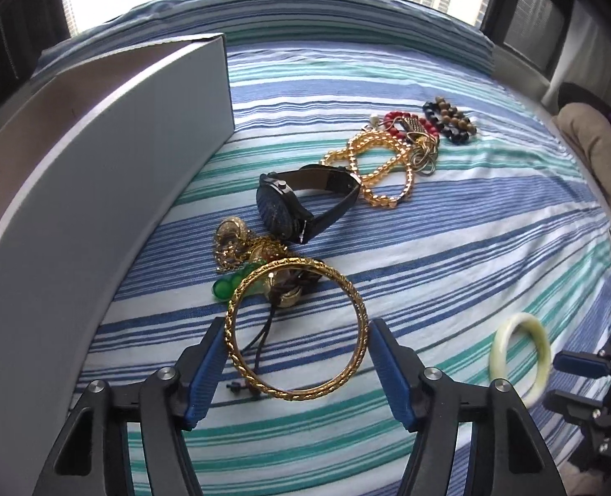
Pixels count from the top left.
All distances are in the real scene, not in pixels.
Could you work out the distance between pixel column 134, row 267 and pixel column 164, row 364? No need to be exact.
3 in
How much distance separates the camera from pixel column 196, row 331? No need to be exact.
5 in
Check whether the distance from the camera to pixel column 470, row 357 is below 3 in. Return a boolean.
false
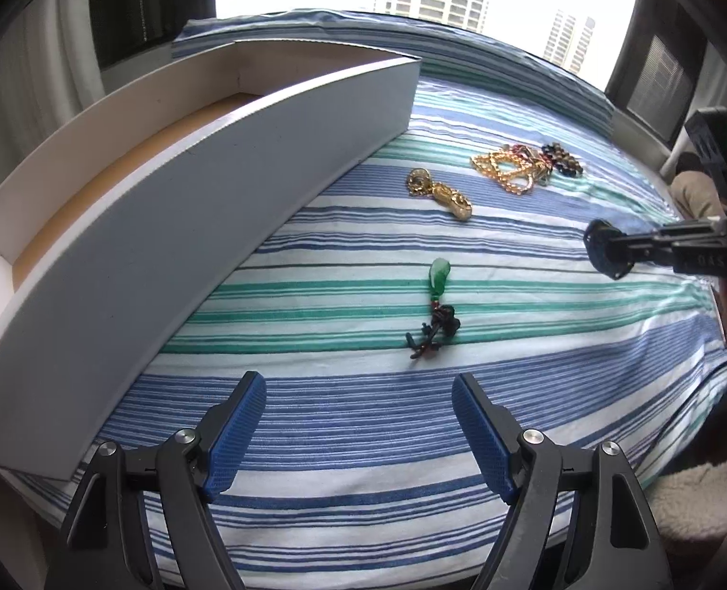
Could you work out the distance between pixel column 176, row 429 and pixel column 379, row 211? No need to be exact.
8 in
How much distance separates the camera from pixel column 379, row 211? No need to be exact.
9 in
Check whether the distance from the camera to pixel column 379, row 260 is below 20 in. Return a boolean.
true
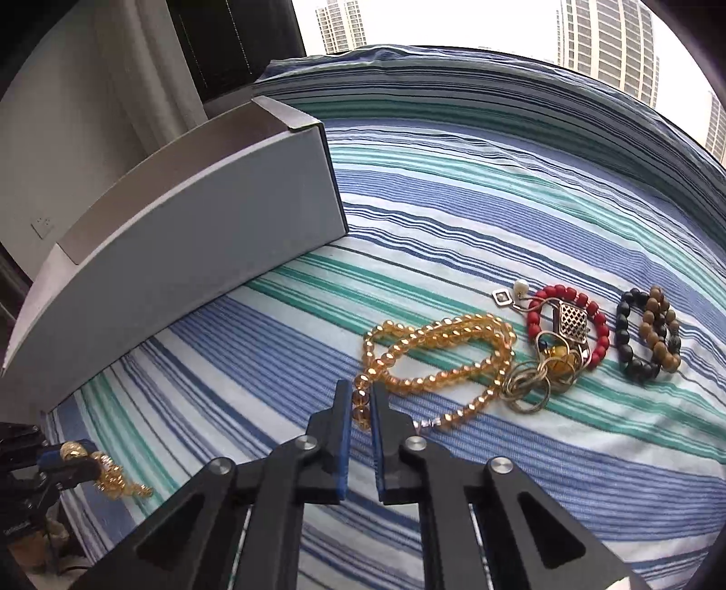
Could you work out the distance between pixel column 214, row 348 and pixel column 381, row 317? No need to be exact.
5 in
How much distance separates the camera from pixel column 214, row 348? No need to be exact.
7 in
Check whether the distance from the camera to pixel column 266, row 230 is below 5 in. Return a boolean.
false
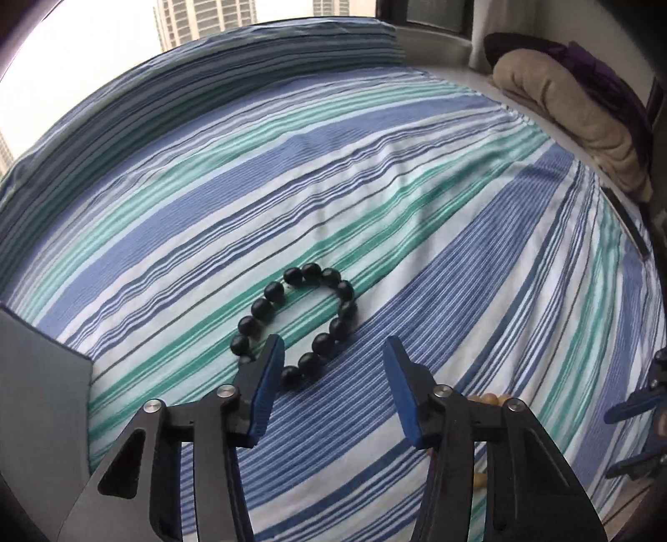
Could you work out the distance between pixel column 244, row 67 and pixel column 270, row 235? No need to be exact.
14 in
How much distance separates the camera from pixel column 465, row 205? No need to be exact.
8 in
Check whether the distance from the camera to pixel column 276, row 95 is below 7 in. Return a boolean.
false
